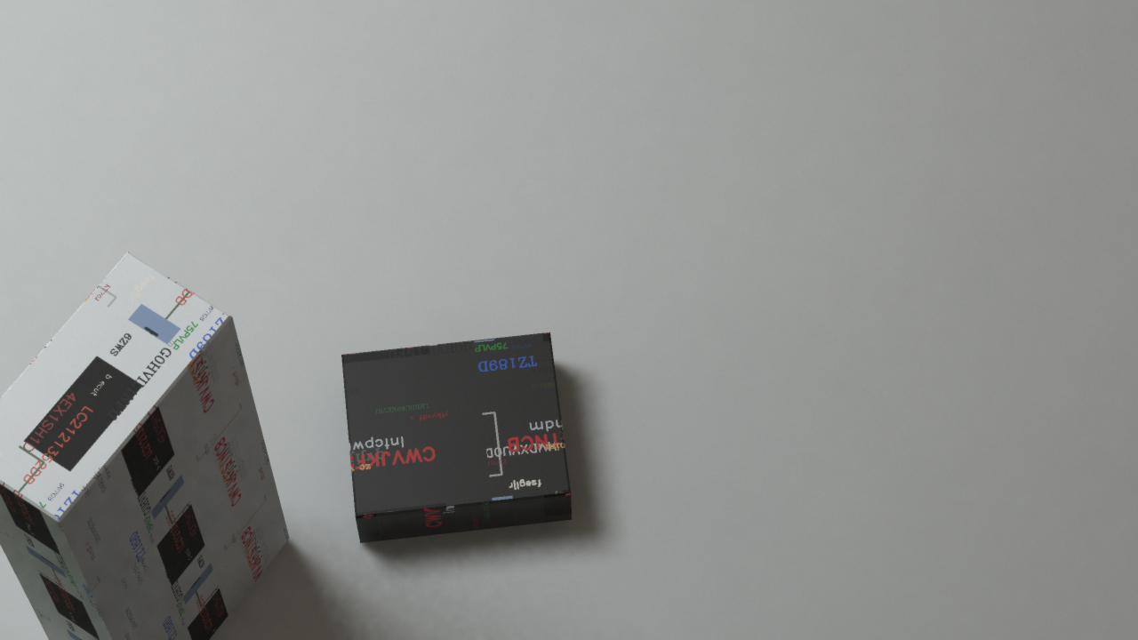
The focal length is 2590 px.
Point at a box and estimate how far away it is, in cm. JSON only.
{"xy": [455, 437], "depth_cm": 93.1}
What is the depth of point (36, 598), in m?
0.860
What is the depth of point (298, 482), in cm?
94.9
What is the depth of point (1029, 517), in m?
0.940
